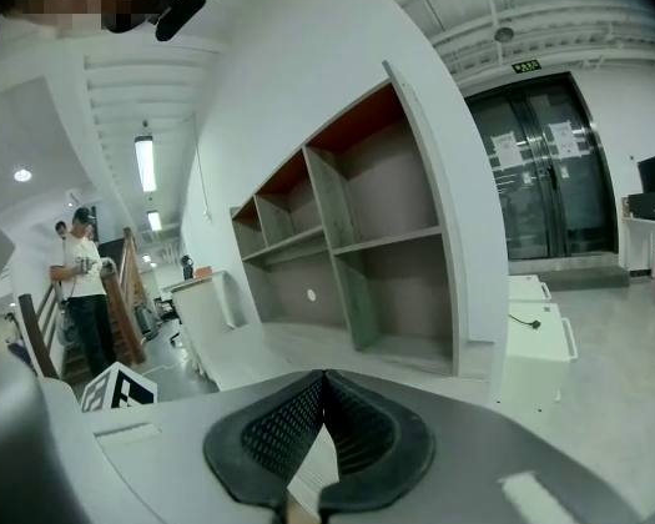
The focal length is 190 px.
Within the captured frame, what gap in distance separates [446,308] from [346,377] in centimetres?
40.2

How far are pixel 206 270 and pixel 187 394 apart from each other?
41.10 inches

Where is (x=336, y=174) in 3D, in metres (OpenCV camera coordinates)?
(0.023, -0.234, 0.482)

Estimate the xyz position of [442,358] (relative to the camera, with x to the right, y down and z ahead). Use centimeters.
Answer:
(24.6, 20.2, 33.6)

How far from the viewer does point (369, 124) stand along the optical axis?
1.236 ft

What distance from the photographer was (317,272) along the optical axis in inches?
27.17

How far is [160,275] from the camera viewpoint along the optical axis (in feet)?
11.630

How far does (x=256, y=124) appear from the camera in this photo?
2.550ft

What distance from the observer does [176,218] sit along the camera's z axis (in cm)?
369.2

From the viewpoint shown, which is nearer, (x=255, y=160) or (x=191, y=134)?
(x=255, y=160)

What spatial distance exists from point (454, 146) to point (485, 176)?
0.086m

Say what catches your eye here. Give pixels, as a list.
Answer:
- low white cabinet (535, 332)

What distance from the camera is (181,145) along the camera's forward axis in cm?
199.2

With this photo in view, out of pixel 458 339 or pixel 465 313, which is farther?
pixel 465 313

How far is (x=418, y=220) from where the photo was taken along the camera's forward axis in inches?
15.73

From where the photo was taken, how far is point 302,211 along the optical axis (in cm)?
67.0

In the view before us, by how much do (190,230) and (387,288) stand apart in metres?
3.265

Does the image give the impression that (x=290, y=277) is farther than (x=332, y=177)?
Yes
